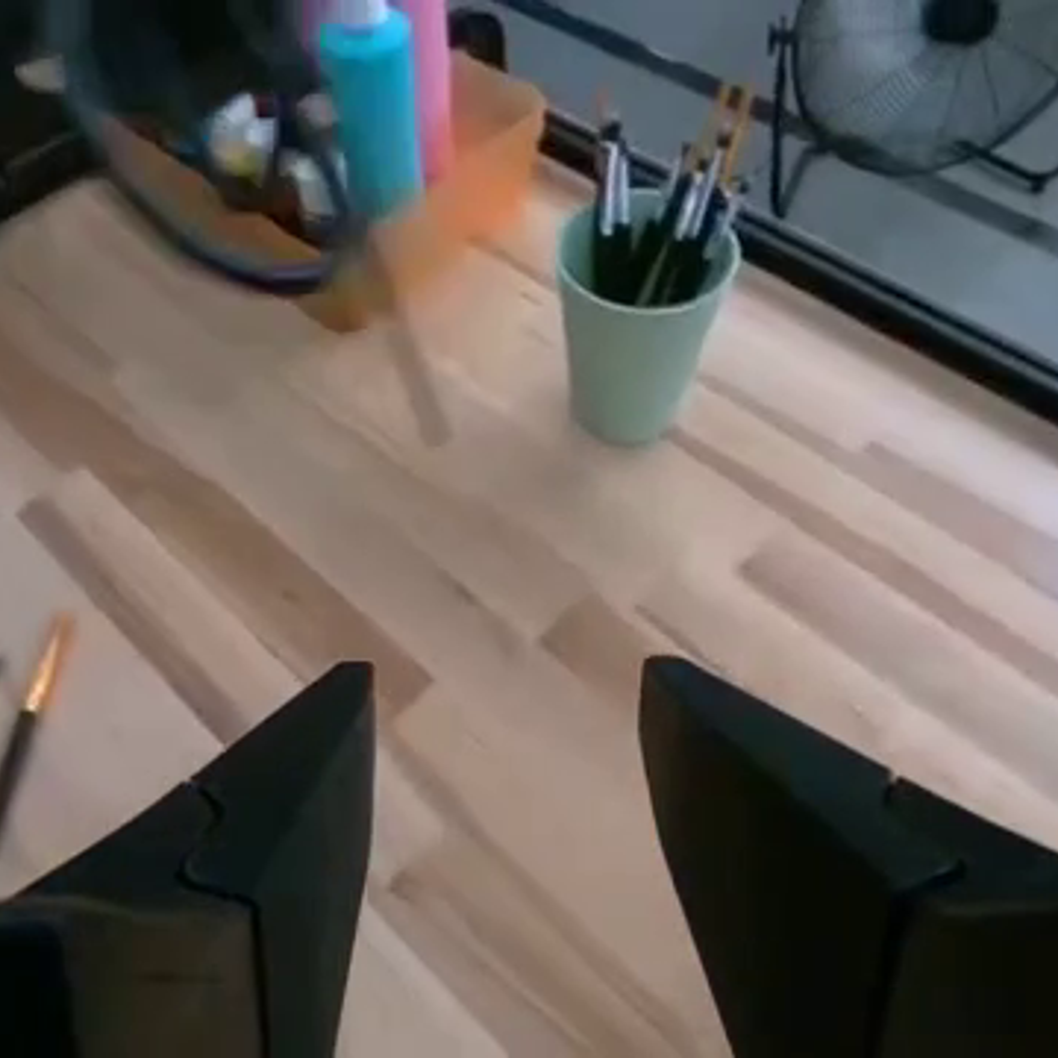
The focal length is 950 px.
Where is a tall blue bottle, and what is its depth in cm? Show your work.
Pixel: (365, 42)
Edges: (338, 113), (416, 100)
Size in the image = sqrt((416 - 338)^2 + (113 - 100)^2) = 79 px
Real size ≈ 4.2 cm
Depth = focal length * real size / size in the image = 950 * 4.2 / 79 = 50.5 cm
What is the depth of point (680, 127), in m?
1.994
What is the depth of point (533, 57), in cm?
217.4
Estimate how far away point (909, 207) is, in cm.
183.4
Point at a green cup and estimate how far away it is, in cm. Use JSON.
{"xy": [633, 348], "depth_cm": 42.9}
